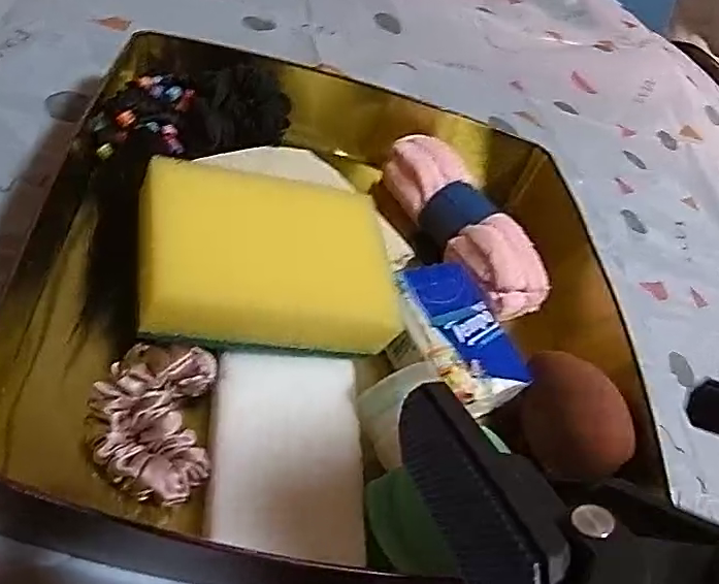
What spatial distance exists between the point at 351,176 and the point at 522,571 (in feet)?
1.08

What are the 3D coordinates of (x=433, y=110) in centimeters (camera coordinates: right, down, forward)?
(5.0, -11.0, 38.6)

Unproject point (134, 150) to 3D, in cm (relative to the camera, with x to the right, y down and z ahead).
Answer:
(-10.5, -6.7, 28.0)

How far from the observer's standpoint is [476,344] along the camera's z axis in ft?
0.94

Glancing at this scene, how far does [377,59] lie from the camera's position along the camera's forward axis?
0.52 metres

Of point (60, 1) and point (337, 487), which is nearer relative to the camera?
point (337, 487)

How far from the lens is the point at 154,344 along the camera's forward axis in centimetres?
22.6

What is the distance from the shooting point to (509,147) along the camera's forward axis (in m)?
0.41

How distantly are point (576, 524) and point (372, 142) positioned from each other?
0.34 metres

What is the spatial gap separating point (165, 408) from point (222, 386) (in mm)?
23

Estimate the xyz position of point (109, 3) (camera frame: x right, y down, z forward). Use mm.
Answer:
(-187, -226, 430)

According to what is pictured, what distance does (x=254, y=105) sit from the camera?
1.111ft

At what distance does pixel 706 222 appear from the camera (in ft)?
2.01

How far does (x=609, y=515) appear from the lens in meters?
0.09

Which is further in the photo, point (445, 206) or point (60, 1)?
point (60, 1)

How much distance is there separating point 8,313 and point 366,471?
14.5cm

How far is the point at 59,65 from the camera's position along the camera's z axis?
356 mm

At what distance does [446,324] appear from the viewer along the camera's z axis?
0.29 metres

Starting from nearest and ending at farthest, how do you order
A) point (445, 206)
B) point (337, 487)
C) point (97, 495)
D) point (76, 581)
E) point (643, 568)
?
point (643, 568) → point (76, 581) → point (97, 495) → point (337, 487) → point (445, 206)

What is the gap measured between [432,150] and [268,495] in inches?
8.87

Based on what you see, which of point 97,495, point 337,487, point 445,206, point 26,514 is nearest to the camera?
point 26,514

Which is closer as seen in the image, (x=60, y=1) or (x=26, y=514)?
(x=26, y=514)

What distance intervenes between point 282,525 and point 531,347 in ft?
0.62
